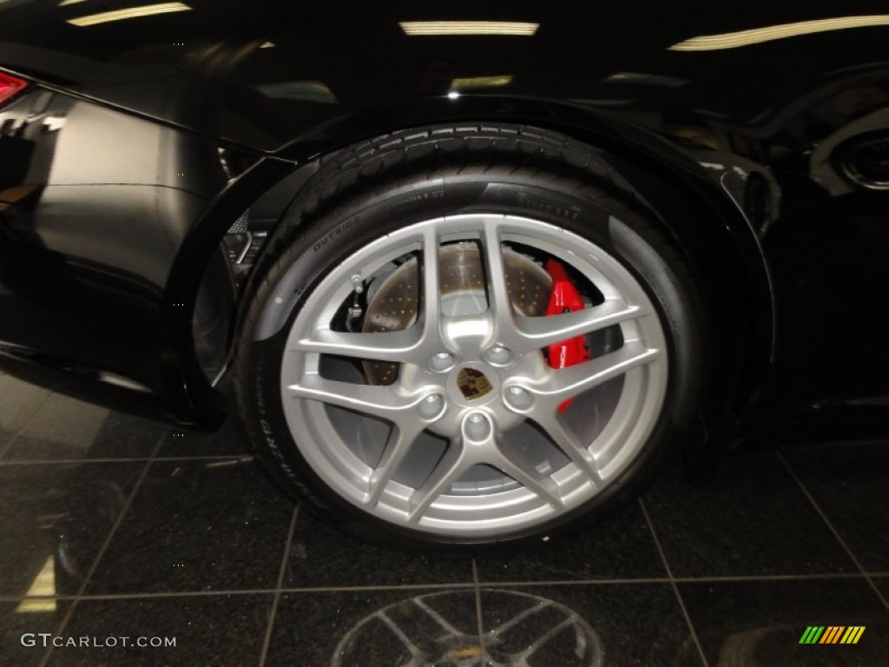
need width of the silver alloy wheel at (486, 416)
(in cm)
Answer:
It measures about 52 centimeters.
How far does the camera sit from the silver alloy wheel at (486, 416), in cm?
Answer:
140 centimeters from the camera.
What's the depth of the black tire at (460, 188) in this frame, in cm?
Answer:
Its depth is about 125 centimeters.
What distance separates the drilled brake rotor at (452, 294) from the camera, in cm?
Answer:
I'd estimate 142 centimeters.
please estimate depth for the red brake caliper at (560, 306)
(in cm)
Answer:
Its depth is about 145 centimeters.
